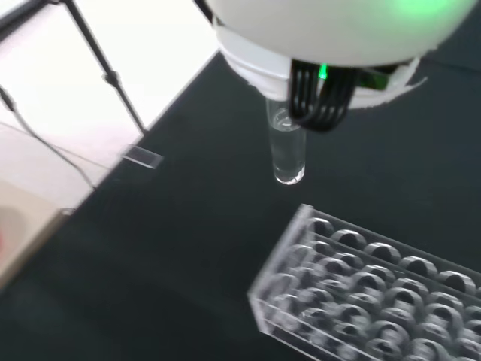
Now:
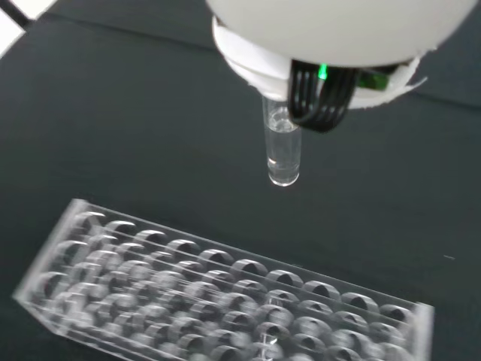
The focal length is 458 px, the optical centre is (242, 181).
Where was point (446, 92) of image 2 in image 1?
out of view
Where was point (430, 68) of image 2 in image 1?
out of view
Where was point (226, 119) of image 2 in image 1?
[426, 132]
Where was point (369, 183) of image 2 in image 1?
out of view
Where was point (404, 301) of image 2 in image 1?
out of view
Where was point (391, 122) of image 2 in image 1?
out of view
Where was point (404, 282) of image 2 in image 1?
out of view
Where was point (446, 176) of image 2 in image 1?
out of view
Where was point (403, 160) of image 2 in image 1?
out of view
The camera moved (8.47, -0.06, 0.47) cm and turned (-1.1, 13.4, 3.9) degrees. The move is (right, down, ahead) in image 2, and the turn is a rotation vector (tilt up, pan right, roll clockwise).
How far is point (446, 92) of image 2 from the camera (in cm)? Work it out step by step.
In image 1: out of view, so can't triangulate
Depth ~ 50.5 cm
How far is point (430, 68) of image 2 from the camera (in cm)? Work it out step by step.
In image 1: out of view, so can't triangulate
Depth ~ 52.7 cm
